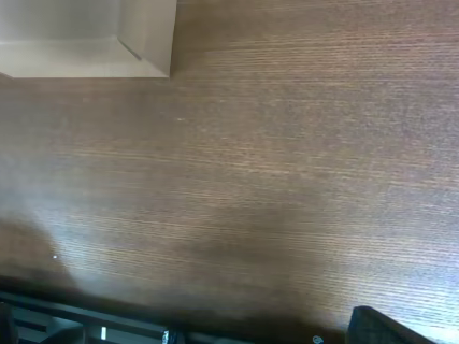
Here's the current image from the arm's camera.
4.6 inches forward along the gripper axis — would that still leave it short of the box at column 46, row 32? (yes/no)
yes

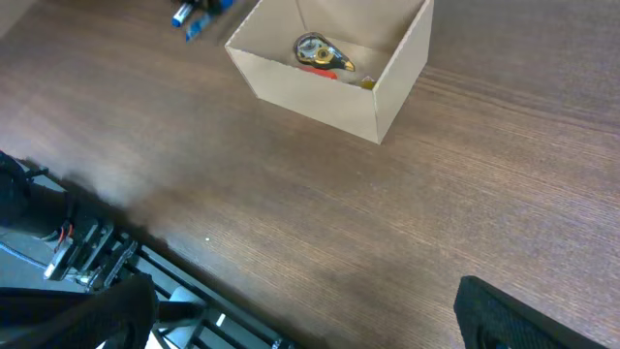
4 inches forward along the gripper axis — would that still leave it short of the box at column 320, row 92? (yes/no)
yes

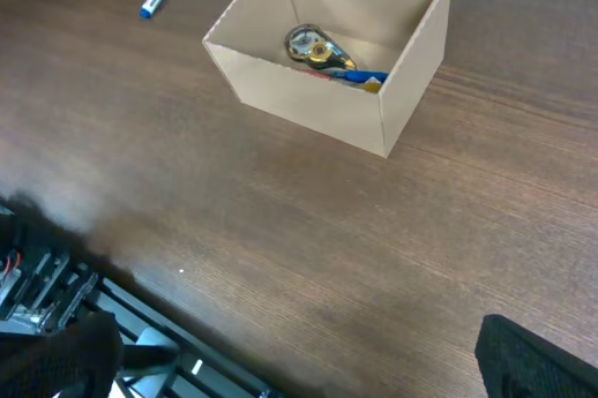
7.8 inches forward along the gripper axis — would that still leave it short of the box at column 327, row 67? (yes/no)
yes

